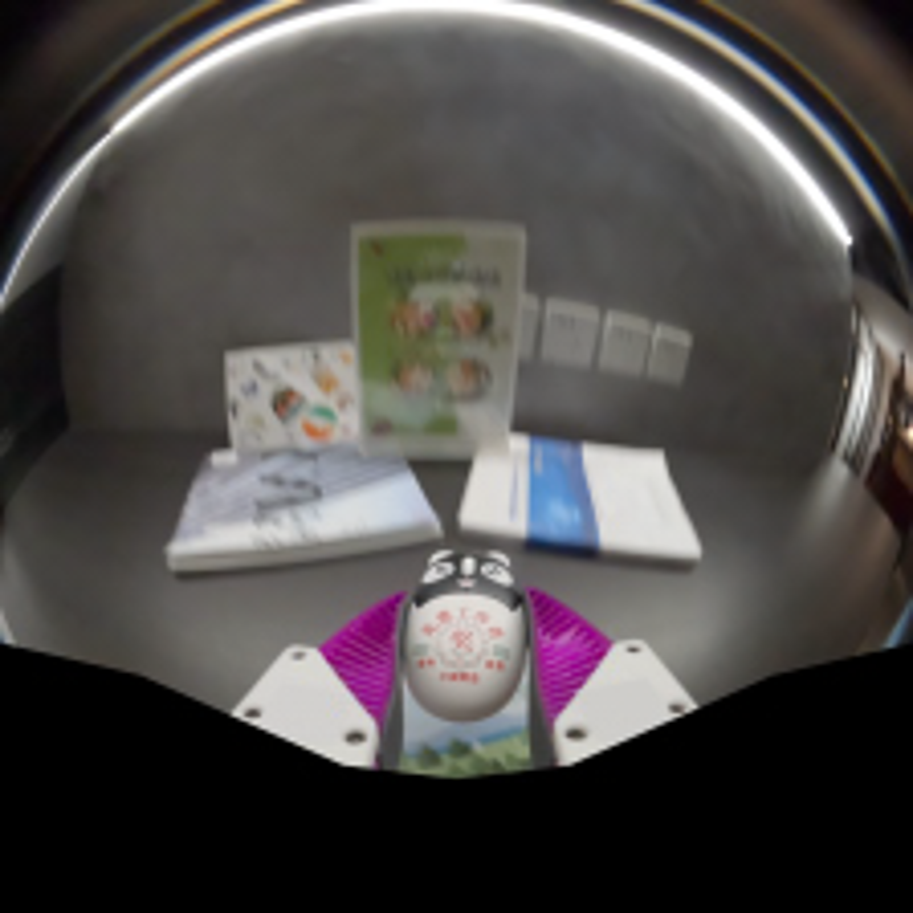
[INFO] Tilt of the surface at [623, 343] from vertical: 1°
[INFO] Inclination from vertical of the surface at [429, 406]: 0°
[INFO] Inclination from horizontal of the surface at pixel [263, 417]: 73°
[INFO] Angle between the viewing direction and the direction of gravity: 60°
